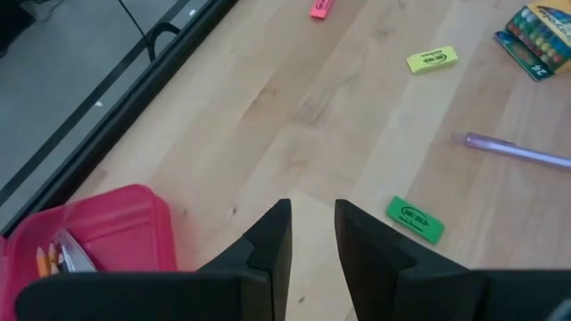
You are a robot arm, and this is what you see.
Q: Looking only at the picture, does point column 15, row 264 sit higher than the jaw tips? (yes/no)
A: no
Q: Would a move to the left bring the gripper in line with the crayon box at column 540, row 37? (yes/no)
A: no
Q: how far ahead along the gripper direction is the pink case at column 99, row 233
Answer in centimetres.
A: 14.9
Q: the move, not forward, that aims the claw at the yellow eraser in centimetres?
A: right by 14.7, then up by 5.5
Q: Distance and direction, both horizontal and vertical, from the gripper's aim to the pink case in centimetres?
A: left by 19.9, then down by 10.9
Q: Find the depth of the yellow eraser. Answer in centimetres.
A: 31.1
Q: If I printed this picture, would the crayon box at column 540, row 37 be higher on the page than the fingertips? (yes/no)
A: yes
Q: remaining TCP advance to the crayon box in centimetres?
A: 21.8
